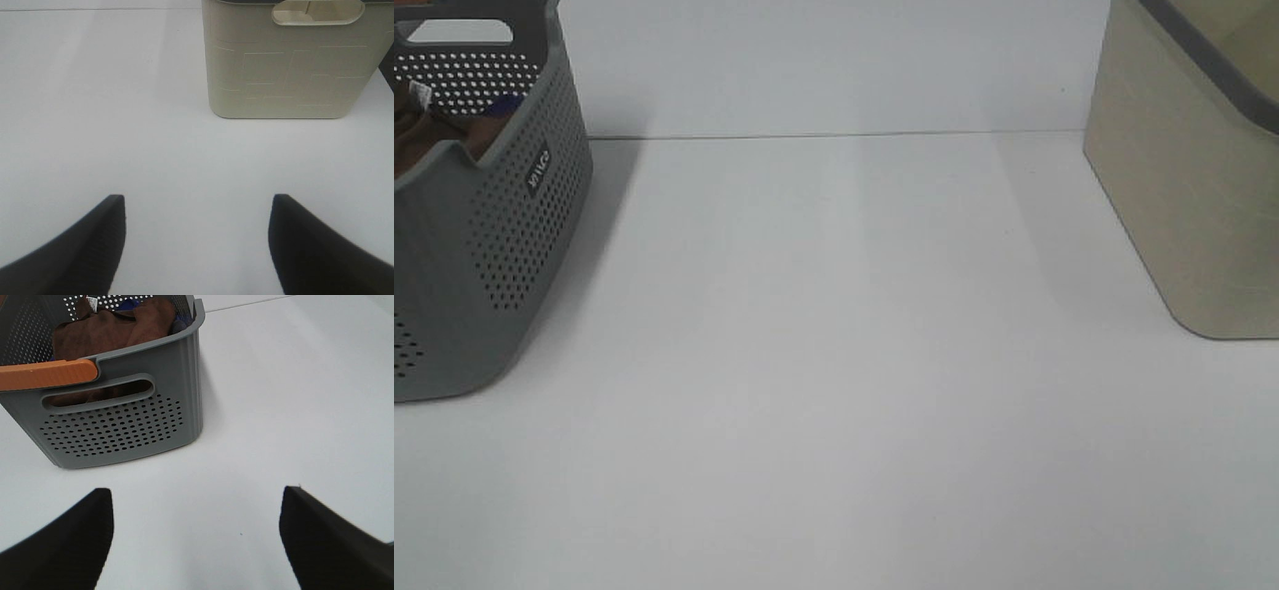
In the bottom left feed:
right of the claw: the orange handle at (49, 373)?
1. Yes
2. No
2.

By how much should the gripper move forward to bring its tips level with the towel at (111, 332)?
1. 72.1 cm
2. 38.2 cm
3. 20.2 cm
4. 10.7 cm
2.

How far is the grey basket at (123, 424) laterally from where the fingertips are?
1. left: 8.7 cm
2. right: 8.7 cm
1.

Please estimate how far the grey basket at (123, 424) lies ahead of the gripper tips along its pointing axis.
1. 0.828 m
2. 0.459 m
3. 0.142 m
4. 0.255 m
4.

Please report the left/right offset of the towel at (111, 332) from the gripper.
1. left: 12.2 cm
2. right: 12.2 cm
1.

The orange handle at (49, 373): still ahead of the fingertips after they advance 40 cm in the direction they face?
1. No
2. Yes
1.

